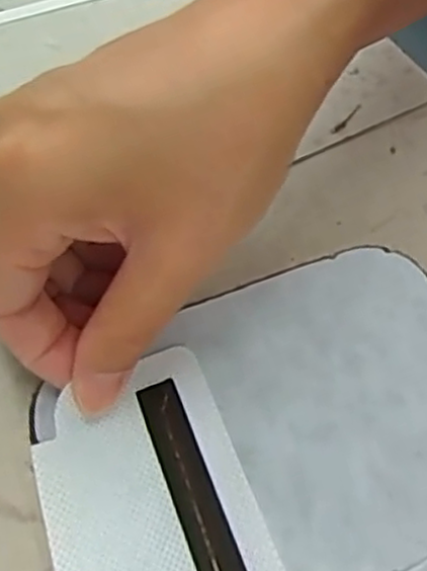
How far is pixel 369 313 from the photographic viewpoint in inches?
9.09

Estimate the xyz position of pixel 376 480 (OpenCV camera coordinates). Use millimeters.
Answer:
(45, 51, 206)

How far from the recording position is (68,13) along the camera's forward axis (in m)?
0.31

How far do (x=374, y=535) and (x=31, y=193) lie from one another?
0.404ft

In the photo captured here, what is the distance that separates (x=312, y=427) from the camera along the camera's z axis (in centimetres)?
21.4

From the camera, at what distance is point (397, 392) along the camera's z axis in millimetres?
217

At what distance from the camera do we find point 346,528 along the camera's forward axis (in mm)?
200

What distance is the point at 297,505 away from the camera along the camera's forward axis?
20.3 centimetres

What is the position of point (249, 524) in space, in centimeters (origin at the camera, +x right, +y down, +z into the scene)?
(1.0, 6.1, 20.2)

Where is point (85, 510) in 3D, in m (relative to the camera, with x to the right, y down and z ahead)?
(-0.033, 0.057, 0.203)

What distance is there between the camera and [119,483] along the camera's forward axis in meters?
0.21

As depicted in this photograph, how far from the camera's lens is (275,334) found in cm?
22.9

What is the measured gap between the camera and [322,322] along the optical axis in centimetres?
23.0
